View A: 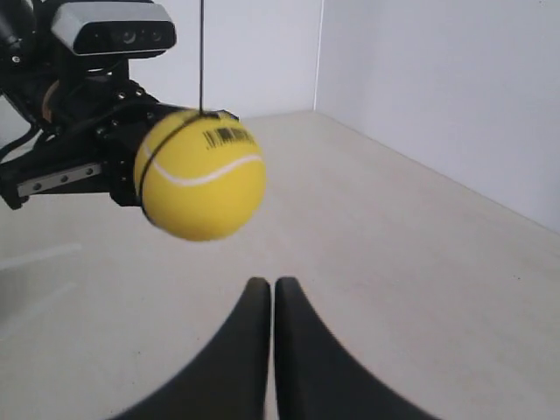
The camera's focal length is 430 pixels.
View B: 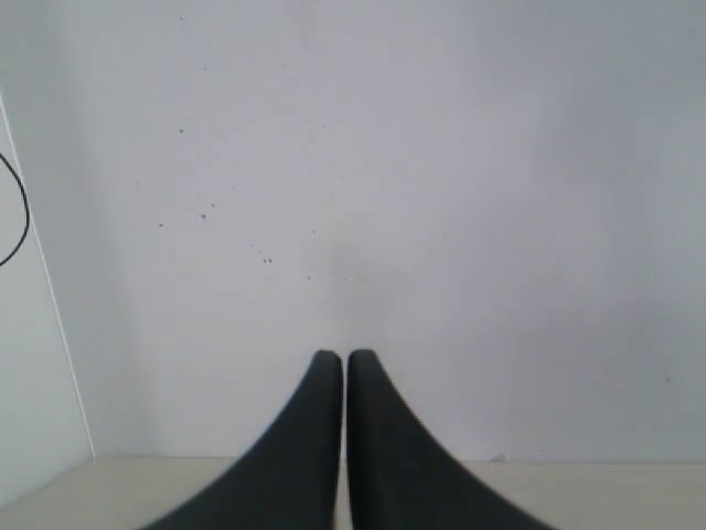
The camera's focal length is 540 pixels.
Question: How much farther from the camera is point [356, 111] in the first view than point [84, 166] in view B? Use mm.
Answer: 161

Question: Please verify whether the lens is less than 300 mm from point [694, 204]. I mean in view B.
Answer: no

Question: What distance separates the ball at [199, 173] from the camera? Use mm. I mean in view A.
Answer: 202

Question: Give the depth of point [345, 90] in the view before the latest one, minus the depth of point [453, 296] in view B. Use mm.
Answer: 358

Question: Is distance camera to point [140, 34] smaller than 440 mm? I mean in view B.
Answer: no

